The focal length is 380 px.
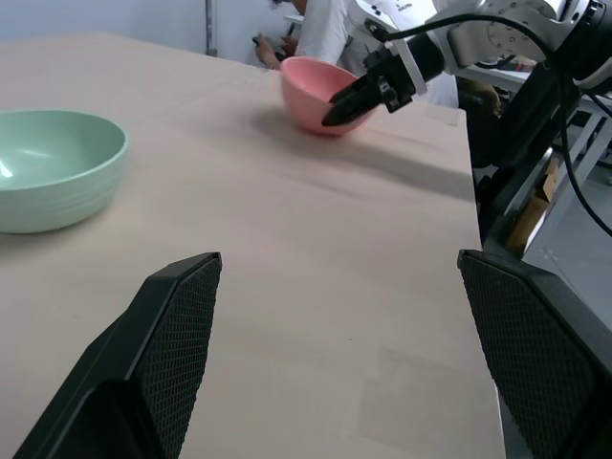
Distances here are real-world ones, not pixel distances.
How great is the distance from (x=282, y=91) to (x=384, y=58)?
0.423 ft

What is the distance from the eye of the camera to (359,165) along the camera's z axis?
43.4 cm

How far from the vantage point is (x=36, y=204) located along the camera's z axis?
24.1cm

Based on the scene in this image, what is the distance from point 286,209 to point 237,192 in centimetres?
5.1

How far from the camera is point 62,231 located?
0.273m

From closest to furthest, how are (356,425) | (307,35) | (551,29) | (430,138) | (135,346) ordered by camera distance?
(135,346) < (356,425) < (551,29) < (430,138) < (307,35)

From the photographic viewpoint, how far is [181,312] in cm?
7.4

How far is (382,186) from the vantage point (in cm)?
40.3

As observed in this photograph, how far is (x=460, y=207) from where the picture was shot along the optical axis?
1.287 feet

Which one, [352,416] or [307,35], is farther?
[307,35]

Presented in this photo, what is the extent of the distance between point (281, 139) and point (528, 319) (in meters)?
0.422

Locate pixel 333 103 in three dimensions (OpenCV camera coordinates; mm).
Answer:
(31, -147, 432)

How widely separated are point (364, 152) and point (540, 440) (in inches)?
16.69

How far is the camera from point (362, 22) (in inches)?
16.97

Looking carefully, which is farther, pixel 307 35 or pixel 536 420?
pixel 307 35

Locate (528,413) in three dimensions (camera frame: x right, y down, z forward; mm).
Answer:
(43, 35, 71)

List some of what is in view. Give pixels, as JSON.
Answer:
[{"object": "pink bowl", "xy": [312, 92]}]

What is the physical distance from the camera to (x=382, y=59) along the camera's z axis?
15.56 inches
